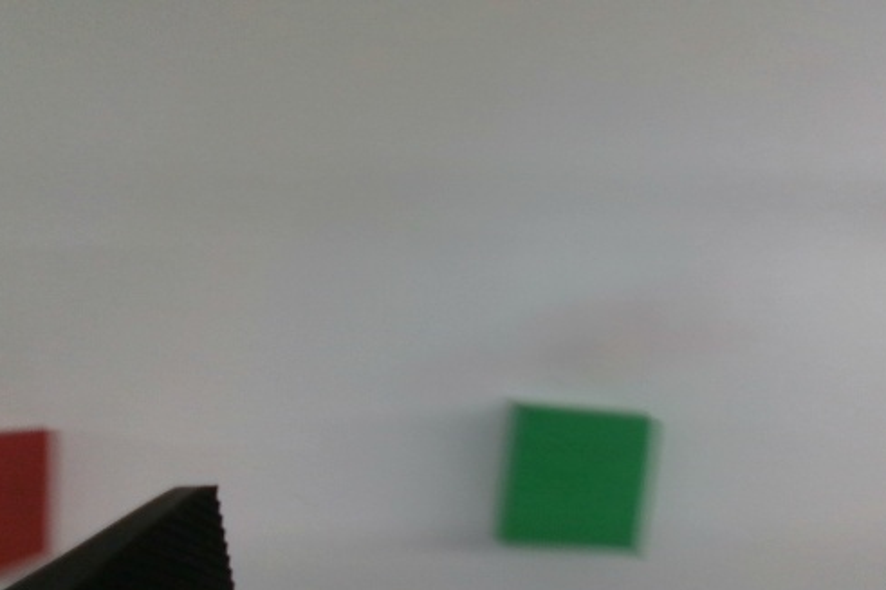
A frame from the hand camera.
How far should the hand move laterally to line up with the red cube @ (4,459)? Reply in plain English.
Best guess: 19.2 centimeters left.
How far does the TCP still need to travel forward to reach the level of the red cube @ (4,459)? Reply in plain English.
The red cube @ (4,459) is 15.0 centimeters ahead.
